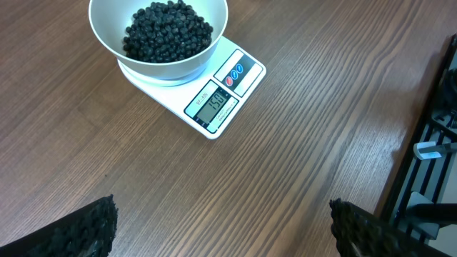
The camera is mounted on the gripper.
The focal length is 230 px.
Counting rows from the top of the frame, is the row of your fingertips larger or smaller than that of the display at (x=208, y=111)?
larger
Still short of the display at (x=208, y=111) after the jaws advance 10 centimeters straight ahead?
yes
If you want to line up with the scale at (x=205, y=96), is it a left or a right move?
left
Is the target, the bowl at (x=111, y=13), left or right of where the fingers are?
left
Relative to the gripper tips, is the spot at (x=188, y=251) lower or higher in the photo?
lower
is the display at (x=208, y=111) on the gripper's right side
no
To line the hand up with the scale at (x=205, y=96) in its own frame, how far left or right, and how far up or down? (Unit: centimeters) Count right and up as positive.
-4, -3
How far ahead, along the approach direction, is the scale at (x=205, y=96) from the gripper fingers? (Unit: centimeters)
26
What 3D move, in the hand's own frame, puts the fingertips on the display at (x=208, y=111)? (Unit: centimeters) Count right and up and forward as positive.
-3, -5, 24
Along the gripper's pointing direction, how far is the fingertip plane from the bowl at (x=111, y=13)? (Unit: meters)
0.27
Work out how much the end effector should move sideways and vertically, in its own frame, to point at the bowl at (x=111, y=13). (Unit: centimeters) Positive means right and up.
-16, 8
